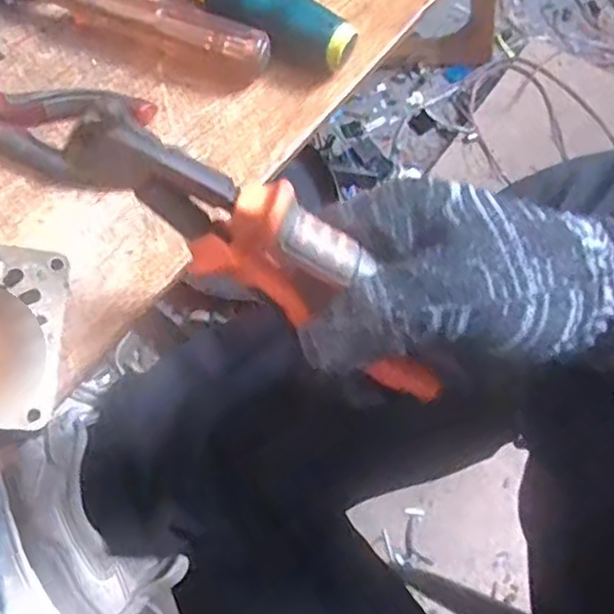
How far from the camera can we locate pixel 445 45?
1292mm

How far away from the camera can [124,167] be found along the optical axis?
0.834 ft

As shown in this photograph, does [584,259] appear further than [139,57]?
No

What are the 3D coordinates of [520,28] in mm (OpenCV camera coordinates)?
(443, -582, 1398)

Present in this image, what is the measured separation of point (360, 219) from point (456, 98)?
1121 mm

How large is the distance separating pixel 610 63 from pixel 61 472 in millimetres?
1348

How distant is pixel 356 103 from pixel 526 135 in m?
0.311

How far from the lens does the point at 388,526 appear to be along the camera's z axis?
3.142ft

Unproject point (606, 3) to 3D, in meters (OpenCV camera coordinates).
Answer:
(0.637, -0.652, 1.452)

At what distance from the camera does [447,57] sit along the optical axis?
4.286 feet

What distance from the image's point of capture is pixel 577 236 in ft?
0.837

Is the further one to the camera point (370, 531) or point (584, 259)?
point (370, 531)

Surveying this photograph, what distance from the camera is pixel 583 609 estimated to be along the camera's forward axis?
0.423 meters

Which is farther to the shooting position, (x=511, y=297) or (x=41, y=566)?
(x=41, y=566)

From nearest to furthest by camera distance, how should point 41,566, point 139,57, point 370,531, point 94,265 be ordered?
1. point 94,265
2. point 139,57
3. point 41,566
4. point 370,531

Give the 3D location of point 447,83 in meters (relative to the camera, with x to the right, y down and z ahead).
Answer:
(0.276, -0.441, 1.317)

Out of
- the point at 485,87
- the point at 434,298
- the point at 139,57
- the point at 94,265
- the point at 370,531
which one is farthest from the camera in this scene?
the point at 485,87

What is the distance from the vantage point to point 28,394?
275 mm

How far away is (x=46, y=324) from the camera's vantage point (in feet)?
0.940

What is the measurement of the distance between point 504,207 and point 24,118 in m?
0.245

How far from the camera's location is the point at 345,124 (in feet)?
4.119

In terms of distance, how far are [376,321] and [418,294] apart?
1.7 centimetres

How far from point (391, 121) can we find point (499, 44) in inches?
11.48
